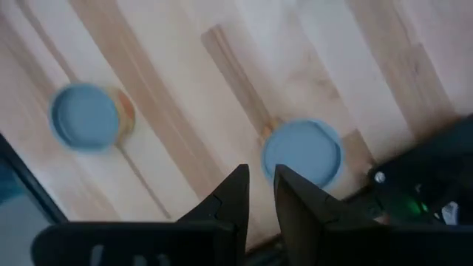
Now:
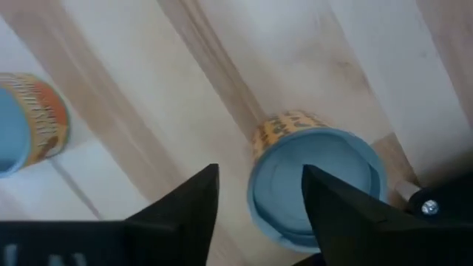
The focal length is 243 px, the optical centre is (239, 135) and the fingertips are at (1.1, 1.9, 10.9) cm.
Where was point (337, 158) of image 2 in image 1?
[315, 138]
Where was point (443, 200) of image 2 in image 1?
[388, 172]
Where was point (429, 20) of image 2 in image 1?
[376, 57]
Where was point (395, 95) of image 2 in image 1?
[357, 103]
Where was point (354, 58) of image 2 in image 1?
[329, 78]
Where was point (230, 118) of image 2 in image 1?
[247, 119]
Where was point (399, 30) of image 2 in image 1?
[358, 62]
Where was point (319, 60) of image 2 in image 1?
[306, 79]
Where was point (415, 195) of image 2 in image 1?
[371, 170]
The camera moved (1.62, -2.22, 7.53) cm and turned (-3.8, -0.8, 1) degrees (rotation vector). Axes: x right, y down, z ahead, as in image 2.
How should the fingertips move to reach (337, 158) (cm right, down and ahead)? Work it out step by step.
In image 1: (315, 138)
Lens distortion: small
Without the rotation = (315, 138) rotated by (3.8, 0.8, -1) degrees = (319, 120)
Parallax in y = 120 − 158 = -38 px
Pixels from centre = 120 − 135 = -15 px
Depth = (focal length × move down − pixels from centre × move ahead) / parallax = (243 × (-2.22) − (-15) × 7.53) / (-38) = (-539.46 − (-112.95)) / (-38) = -426.51 / (-38) = 11.2 cm
Right of the camera = (x − centre x) × depth / focal length = (337 − 239) × 11.2 / 243 = 4.5 cm
Down from the camera = (y − centre y) × depth / focal length = (158 − 135) × 11.2 / 243 = 1.1 cm
Offset = (right, down, depth) − fingertips = (4.5, 1.1, 11.2) − (1.1, 1.9, 10.9) = (3.4, -0.8, 0.3) cm
Between the fingers? maybe
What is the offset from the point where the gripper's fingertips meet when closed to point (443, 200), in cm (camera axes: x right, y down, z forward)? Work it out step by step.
In image 1: (388, 172)
Lens distortion: small
Without the rotation = (388, 172) rotated by (3.8, 0.8, -1) degrees = (392, 153)
Parallax in x = 392 − 443 = -51 px
Pixels from centre = 392 − 239 = 153 px
Depth = (focal length × move right − pixels from centre × move ahead) / parallax = (243 × 1.62 − 153 × 7.53) / (-51) = (393.66 − 1152.09) / (-51) = -758.43 / (-51) = 14.9 cm
Right of the camera ≈ 12.7 cm
Down from the camera ≈ 4.0 cm
Offset = (right, down, depth) − fingertips = (12.7, 4.0, 14.9) − (1.1, 1.9, 10.9) = (11.6, 2.1, 4.0) cm
Between the fingers? no
